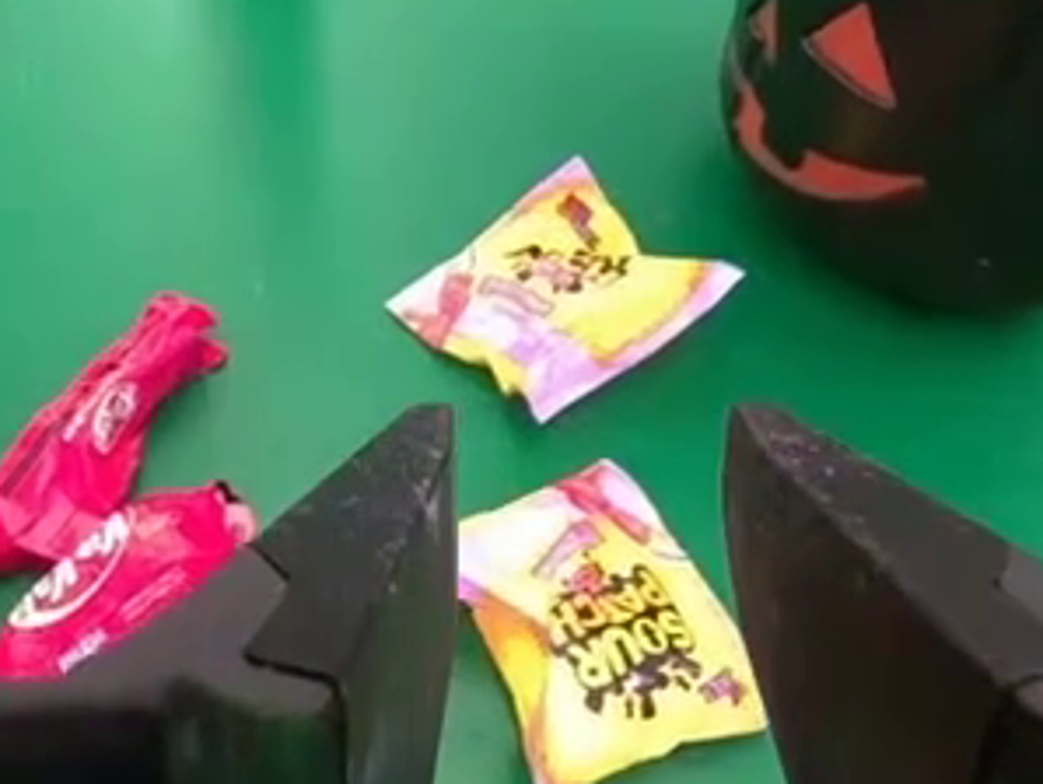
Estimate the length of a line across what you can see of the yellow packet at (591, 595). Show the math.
Real size ≈ 7.2 cm
Edges: (549, 483), (655, 761)
Size in the image = √((655 − 549)² + (761 − 483)²) = 298 px
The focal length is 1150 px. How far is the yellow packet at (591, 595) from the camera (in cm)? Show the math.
Depth = focal length × real size ÷ size in the image = 1150 × 7.2 ÷ 298 = 27.8 cm
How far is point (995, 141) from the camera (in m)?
0.289
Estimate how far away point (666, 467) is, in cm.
31.3
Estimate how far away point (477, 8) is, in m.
0.439
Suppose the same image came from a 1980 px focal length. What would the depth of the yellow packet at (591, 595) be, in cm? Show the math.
Depth = focal length × real size ÷ size in the image = 1980 × 7.2 ÷ 298 = 47.8 cm
